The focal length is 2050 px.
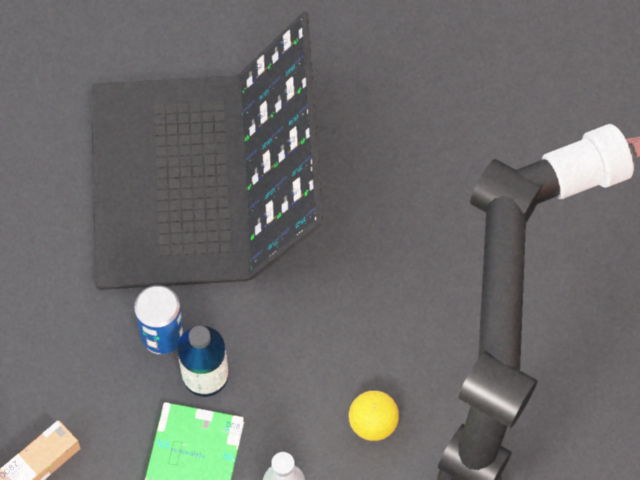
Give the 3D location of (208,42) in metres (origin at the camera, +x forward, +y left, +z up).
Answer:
(3.333, 0.181, 0.321)

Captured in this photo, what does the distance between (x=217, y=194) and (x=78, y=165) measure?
0.229m

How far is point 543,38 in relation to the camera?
3.335 meters

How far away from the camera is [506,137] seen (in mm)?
3262

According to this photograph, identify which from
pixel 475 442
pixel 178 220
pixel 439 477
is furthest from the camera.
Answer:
pixel 178 220

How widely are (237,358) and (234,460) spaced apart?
0.162 m

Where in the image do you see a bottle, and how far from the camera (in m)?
(203,361), 2.972 m

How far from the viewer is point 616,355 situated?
122.49 inches

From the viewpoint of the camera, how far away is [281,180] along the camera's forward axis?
3.103 meters

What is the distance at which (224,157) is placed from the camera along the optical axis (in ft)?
10.609

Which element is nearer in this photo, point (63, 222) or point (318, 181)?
point (318, 181)

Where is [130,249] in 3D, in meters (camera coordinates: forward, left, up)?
(3.171, 0.293, -0.015)

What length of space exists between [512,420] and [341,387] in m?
0.468

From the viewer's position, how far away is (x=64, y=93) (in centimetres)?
329.5

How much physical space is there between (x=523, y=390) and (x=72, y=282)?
0.821m

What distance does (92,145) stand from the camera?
3245mm

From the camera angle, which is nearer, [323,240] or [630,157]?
[630,157]

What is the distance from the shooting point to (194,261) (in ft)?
10.375
